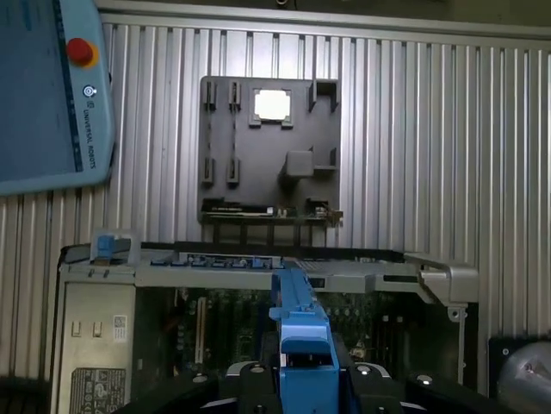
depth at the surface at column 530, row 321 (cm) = 51.6
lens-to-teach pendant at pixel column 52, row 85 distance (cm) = 45.5
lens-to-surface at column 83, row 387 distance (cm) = 32.1
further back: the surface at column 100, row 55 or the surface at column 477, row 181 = surface at column 477, row 181
